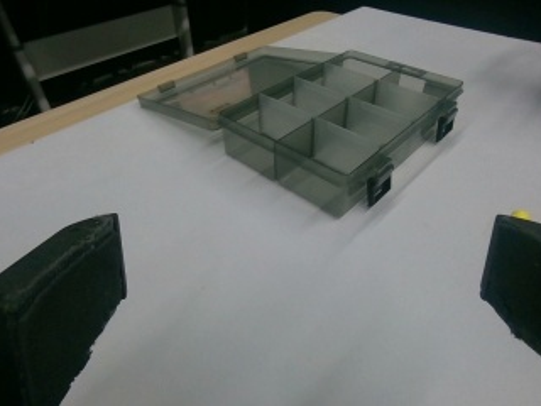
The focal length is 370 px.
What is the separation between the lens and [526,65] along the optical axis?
472mm

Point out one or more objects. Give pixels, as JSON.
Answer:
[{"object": "plug", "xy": [523, 213]}]

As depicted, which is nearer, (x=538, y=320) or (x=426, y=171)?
(x=538, y=320)

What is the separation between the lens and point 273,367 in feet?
0.643

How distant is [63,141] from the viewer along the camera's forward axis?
36.0 centimetres

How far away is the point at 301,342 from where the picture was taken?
0.206 metres

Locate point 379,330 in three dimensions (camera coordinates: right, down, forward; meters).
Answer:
(0.063, 0.073, 0.210)

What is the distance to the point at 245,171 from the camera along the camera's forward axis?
31.7 cm

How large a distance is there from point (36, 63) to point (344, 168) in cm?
164.6

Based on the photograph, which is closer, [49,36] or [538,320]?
[538,320]

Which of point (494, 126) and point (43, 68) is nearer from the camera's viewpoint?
point (494, 126)

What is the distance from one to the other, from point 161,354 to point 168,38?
6.452 feet

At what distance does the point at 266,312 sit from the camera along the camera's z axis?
0.723ft

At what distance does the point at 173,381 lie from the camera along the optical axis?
7.55 inches

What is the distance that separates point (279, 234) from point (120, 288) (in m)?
0.185

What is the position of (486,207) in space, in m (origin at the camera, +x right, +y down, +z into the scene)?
(0.166, 0.003, 0.282)

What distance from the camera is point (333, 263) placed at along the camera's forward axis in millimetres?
246

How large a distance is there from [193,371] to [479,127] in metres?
0.345
